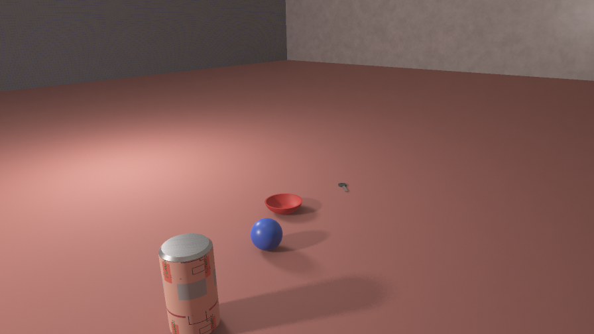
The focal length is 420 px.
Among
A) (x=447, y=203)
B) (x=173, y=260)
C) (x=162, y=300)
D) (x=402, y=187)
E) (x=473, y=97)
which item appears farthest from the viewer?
(x=473, y=97)

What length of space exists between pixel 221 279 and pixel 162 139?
2.994ft

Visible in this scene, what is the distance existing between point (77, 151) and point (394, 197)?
3.320 ft

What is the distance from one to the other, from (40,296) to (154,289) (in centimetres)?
16.7

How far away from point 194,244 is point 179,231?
0.310 m

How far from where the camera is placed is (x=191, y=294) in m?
0.504

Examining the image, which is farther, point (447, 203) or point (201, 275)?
point (447, 203)

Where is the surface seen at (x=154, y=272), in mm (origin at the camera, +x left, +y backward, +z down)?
(231, -676, 172)

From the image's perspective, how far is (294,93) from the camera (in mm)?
2316

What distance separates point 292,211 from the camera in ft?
2.794

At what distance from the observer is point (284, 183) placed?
103.1 cm

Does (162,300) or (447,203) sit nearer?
(162,300)

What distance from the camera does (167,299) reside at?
20.37 inches

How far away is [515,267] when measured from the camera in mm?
668

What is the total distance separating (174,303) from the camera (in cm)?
51.1

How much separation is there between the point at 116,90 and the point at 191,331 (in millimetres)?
2353

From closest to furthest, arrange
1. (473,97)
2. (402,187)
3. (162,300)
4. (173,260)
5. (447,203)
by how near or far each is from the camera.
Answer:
(173,260), (162,300), (447,203), (402,187), (473,97)

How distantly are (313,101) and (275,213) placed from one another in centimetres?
129.3

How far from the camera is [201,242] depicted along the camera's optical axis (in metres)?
0.522

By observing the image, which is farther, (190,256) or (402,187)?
(402,187)

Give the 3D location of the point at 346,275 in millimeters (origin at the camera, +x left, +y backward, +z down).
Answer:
(-78, -657, 172)

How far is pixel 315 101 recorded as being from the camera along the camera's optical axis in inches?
81.05

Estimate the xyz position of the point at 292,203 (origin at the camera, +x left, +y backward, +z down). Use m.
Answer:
(0.009, -0.902, 0.078)
